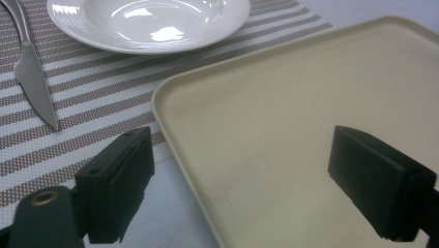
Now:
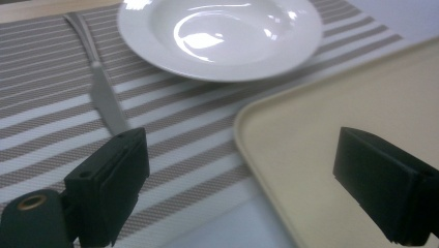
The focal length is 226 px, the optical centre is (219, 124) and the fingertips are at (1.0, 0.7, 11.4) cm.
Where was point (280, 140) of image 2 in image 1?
[199, 110]
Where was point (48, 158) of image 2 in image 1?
out of view
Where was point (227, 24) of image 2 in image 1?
[164, 11]
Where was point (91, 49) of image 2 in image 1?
[25, 30]
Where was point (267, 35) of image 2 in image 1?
[201, 18]
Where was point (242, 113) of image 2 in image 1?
[160, 87]
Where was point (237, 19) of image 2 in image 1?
[176, 7]
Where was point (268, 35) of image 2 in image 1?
[202, 18]
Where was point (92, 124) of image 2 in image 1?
[12, 98]
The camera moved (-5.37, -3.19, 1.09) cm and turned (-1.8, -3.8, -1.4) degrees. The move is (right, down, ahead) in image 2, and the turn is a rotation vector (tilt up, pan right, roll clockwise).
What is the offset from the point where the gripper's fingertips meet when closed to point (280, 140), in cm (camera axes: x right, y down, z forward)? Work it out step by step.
Same point in image 1: (199, 110)
Lens distortion: small
Corrected for the turn = (199, 110) rotated by (1.8, 3.8, 1.4) degrees = (214, 103)
Disparity in x = 214 - 280 = -66 px
Pixels from centre = 214 - 219 = -5 px
Depth = (focal length × move right - pixels from centre × move ahead) / disparity = (226 × (-5.37) - (-5) × 1.09) / (-66) = (-1213.62 - (-5.45)) / (-66) = -1208.17 / (-66) = 18.3 cm
Right of the camera = (x - centre x) × depth / focal length = (280 - 219) × 18.3 / 226 = 4.9 cm
Down from the camera = (y - centre y) × depth / focal length = (140 - 124) × 18.3 / 226 = 1.3 cm
From the fingertips = (right, down, depth) - fingertips = (4.9, 1.3, 18.3) - (1.0, 0.7, 11.4) = (3.9, 0.6, 6.9) cm
Would the fingertips close on that exact spot? no
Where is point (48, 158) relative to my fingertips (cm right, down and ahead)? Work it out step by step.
Same point in image 1: out of view, so can't triangulate
Depth by eye ≈ 16.7 cm
Right of the camera ≈ -12.9 cm
Down from the camera ≈ 2.6 cm
From the fingertips = (right, down, depth) - fingertips = (-12.9, 2.6, 16.7) - (1.0, 0.7, 11.4) = (-13.9, 1.9, 5.3) cm
Would the fingertips close on that exact spot? no
